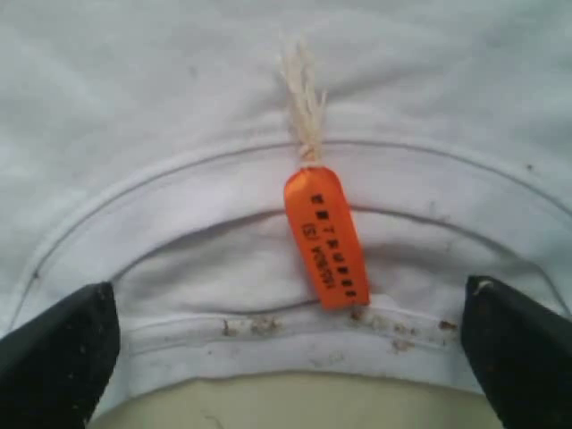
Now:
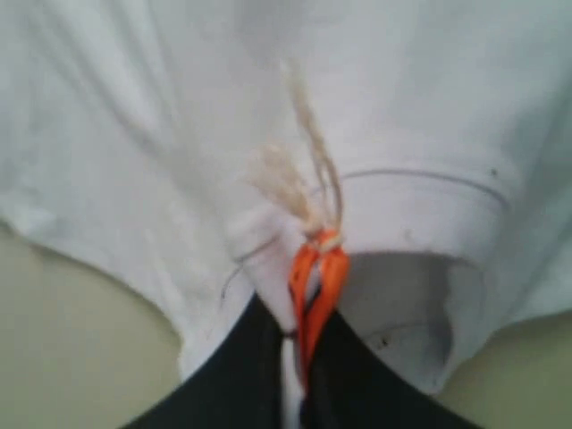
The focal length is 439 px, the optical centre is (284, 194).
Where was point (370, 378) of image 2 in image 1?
on the gripper
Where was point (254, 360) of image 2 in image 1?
on the gripper
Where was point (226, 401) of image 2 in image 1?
on the gripper
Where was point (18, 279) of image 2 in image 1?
out of view
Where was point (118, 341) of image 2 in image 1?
out of view
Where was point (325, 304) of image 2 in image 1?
on the gripper
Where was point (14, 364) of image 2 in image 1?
out of view
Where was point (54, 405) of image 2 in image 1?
out of view
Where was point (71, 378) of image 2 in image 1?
out of view
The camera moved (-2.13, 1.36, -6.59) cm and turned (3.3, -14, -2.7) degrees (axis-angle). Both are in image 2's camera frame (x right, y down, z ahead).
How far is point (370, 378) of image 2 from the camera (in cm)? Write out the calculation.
Match in image 1: it moves with the camera, so can't triangulate
Estimated depth ≈ 7.1 cm
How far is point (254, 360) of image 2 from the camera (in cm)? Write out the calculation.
Match in image 1: it moves with the camera, so can't triangulate
Estimated depth ≈ 7.8 cm
